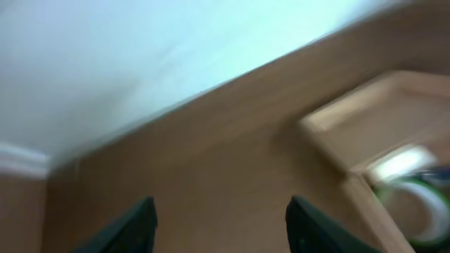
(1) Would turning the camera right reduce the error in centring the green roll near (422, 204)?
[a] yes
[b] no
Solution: a
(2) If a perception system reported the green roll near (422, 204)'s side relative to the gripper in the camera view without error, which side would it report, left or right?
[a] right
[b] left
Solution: a
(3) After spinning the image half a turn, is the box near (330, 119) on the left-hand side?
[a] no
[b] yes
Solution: b
